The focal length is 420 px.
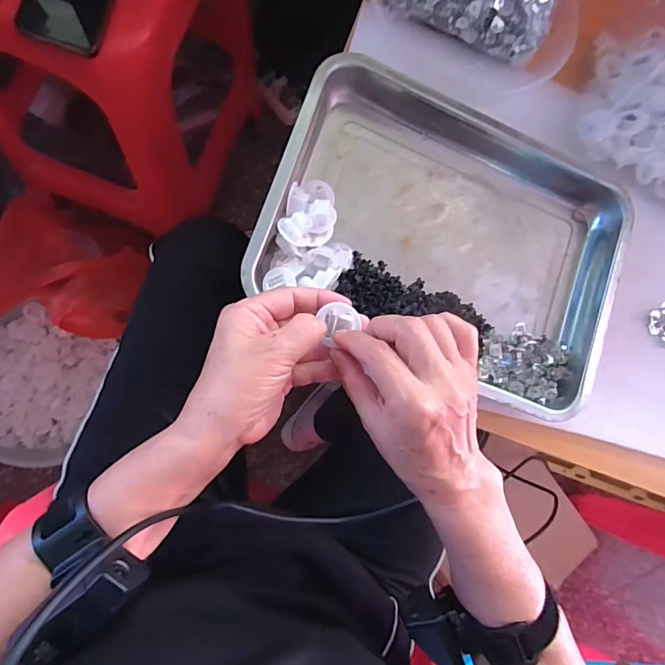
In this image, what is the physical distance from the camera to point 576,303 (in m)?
0.486

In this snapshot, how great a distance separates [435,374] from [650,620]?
1.239 m

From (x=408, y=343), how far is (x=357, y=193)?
22.9 cm

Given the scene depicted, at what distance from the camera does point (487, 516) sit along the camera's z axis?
30.2 centimetres

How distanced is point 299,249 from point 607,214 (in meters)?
0.350

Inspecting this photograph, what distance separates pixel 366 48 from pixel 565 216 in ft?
0.960

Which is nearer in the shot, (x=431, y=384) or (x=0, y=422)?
(x=431, y=384)

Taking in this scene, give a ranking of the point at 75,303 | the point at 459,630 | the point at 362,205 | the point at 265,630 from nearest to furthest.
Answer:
1. the point at 265,630
2. the point at 459,630
3. the point at 362,205
4. the point at 75,303

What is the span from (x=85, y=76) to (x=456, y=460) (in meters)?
0.572

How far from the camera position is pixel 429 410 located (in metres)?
0.259

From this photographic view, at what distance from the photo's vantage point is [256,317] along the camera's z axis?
11.58 inches

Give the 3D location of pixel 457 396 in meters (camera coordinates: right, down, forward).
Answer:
(0.079, 0.042, 0.271)

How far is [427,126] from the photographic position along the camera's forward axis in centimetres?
47.5

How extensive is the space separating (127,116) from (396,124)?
13.50 inches

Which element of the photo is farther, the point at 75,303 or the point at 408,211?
the point at 75,303

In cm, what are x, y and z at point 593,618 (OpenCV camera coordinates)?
(60.8, 67.0, 96.4)

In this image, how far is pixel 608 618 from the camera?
98.8cm

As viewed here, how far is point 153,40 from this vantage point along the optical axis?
51.3 centimetres

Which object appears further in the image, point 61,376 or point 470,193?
point 61,376

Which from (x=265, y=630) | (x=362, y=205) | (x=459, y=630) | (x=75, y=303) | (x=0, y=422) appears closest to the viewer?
(x=265, y=630)

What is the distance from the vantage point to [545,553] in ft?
2.163

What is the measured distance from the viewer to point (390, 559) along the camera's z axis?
16.52 inches

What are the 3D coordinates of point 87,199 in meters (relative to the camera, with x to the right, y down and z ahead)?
(-0.428, -0.230, 0.743)
